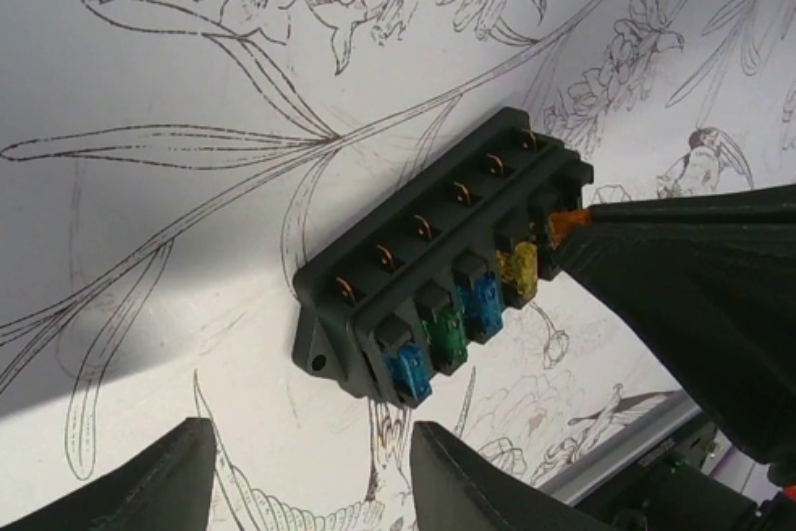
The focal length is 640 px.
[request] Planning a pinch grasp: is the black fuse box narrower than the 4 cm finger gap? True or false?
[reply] False
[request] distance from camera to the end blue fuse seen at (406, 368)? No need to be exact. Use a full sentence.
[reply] The end blue fuse seen at (406, 368) appears at a camera distance of 17 cm.
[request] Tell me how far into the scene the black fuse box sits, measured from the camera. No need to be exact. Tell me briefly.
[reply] The depth at the black fuse box is 17 cm.
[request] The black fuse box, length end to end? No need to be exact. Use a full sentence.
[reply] The overall length of the black fuse box works out to 10 cm.
